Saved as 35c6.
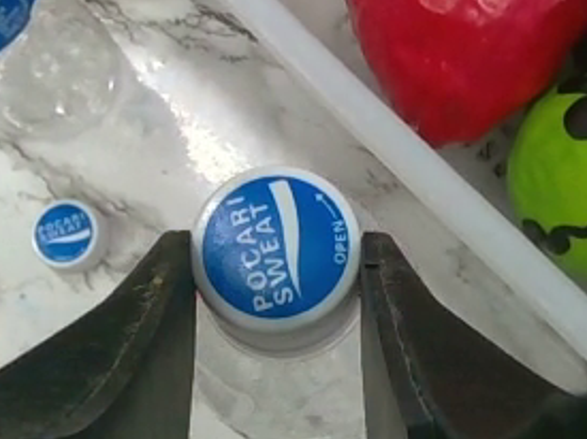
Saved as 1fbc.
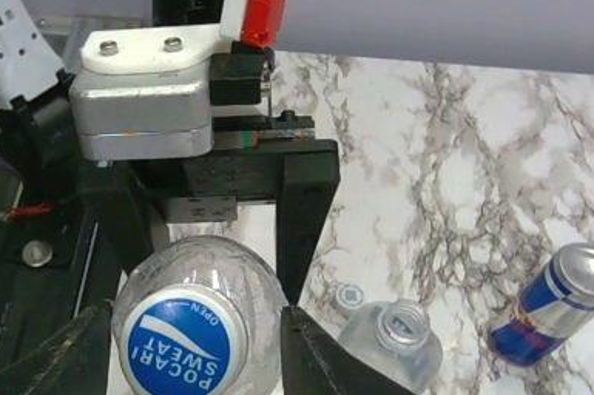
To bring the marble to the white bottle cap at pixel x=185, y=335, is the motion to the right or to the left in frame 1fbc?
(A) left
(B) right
(A)
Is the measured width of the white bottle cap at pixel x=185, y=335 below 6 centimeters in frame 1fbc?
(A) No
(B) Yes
(B)
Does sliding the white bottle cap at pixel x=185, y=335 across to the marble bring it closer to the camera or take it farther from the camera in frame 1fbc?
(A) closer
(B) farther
(B)
